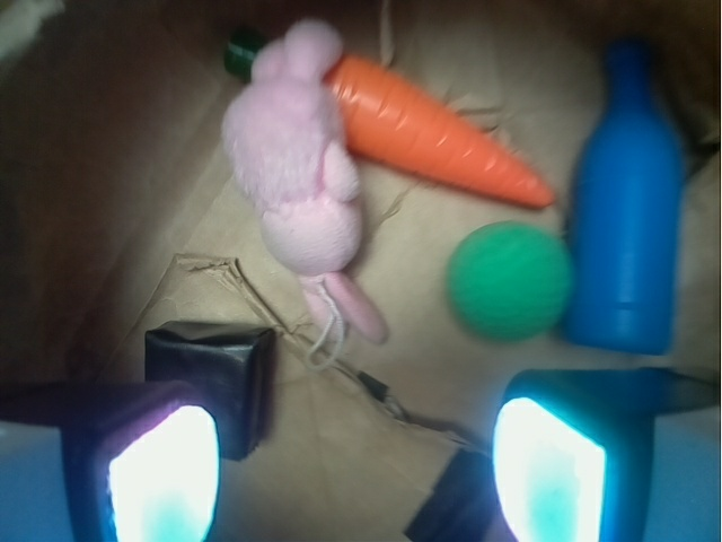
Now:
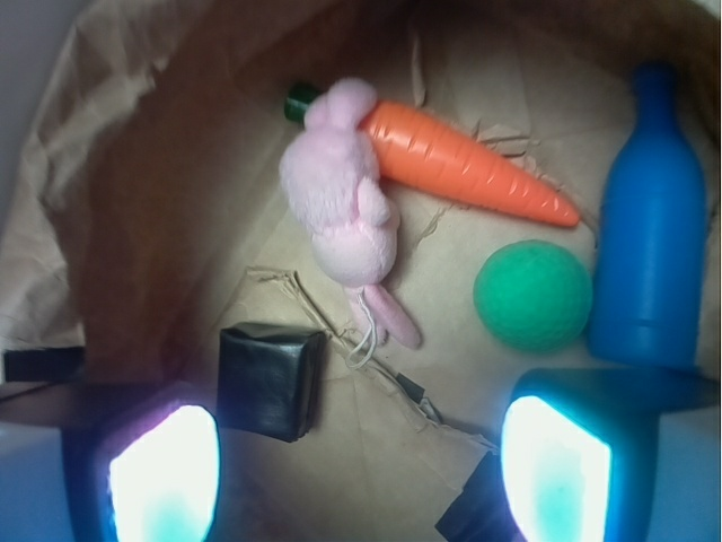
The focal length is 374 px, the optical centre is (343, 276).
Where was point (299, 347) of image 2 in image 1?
[248, 349]
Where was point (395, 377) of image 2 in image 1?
[357, 376]
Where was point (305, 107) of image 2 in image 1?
[251, 57]
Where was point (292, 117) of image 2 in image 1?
[234, 69]
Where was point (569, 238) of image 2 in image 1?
[538, 220]
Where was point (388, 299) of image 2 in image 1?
[352, 289]
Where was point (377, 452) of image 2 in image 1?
[339, 459]
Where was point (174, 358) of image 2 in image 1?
[84, 367]
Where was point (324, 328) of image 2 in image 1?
[274, 324]
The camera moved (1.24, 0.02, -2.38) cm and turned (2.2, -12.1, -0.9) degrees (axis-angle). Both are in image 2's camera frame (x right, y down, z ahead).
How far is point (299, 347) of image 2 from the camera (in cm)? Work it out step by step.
Match in image 1: (248, 349)
Lens distortion: small
Corrected for the turn = (248, 349) rotated by (-2.2, 12.1, 0.9) degrees = (327, 361)
Shift in x = 327 − 299 = 28 px
Pixels from centre = 327 − 343 = -16 px
Depth = (focal length × move right − pixels from centre × move ahead) ÷ shift = (374 × 1.24 − (-16) × (-2.38)) ÷ 28 = (463.76 − 38.08) ÷ 28 = 425.68 ÷ 28 = 15.2 cm
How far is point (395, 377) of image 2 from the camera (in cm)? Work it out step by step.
Match in image 1: (357, 376)
Lens distortion: small
Corrected for the turn = (357, 376) rotated by (-2.2, 12.1, 0.9) degrees = (437, 396)
Shift in x = 437 − 395 = 42 px
Pixels from centre = 437 − 343 = 94 px
Depth = (focal length × move right − pixels from centre × move ahead) ÷ shift = (374 × 1.24 − 94 × (-2.38)) ÷ 42 = (463.76 − (-223.72)) ÷ 42 = 687.48 ÷ 42 = 16.4 cm
